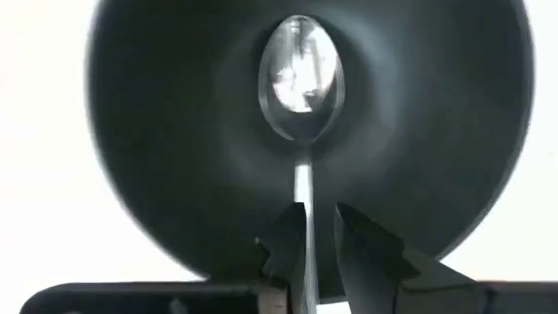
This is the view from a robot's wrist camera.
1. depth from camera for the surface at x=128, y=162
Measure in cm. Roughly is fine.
12
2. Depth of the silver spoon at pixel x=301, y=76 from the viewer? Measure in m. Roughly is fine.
0.14
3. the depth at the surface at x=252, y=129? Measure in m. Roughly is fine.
0.15
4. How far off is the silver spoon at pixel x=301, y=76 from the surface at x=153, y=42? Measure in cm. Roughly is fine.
6
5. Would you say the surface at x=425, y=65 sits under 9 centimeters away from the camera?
Nope
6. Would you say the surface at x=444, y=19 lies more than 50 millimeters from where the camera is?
Yep
